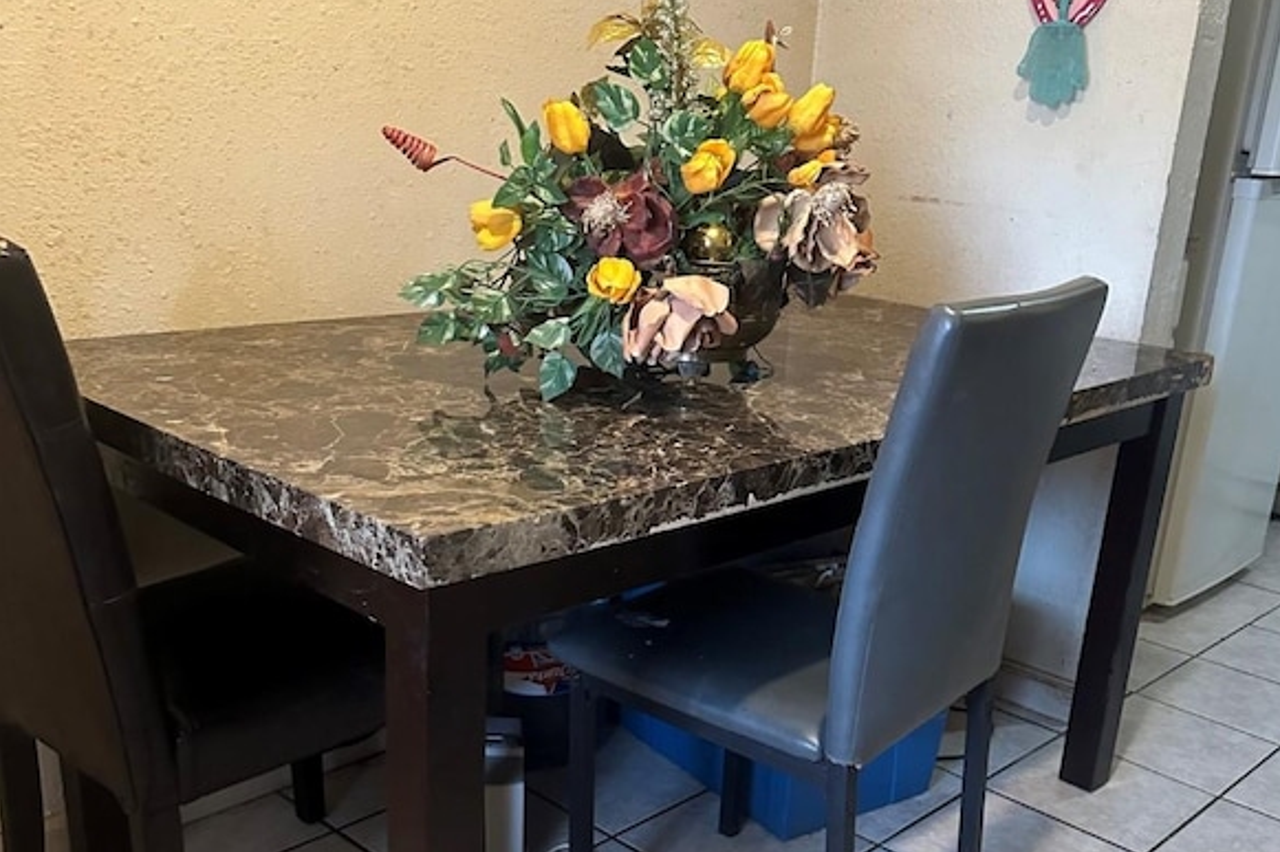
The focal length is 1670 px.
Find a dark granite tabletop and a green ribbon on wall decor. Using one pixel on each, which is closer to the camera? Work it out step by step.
Dark granite tabletop: pixel (503, 445), depth ≈ 218.8 cm
Green ribbon on wall decor: pixel (1062, 34), depth ≈ 337.2 cm
Compare the depths: 218.8 < 337.2
Closer: dark granite tabletop
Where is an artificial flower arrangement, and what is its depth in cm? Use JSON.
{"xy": [653, 203], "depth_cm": 230.7}
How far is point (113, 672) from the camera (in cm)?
215.2
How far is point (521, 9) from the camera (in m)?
3.120
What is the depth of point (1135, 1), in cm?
327.4
